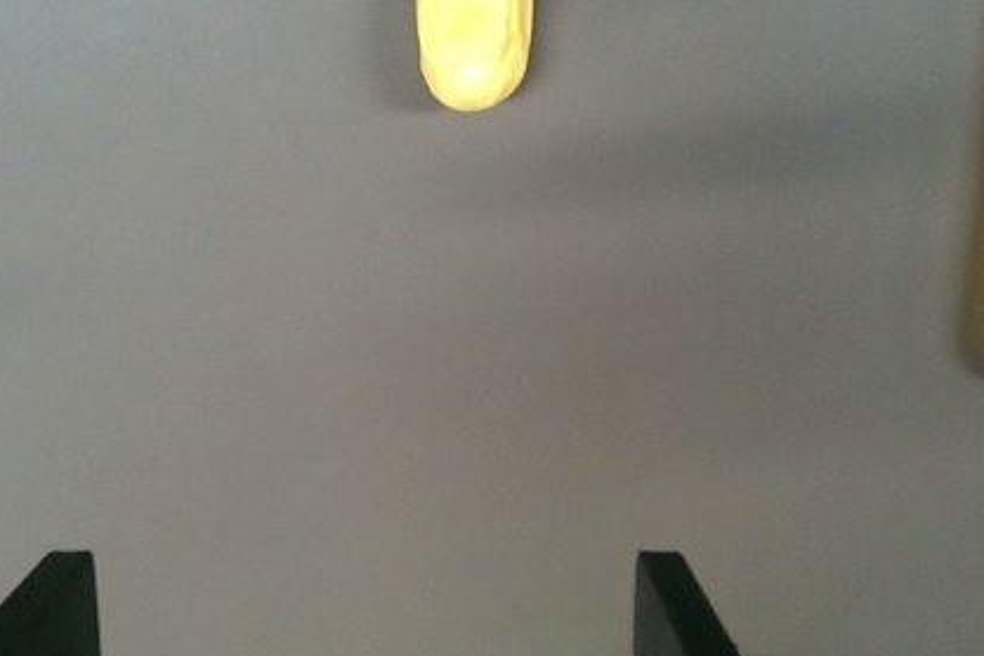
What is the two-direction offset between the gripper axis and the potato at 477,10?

Right 1.3in / up 6.1in.

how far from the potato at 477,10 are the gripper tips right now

12.2in.

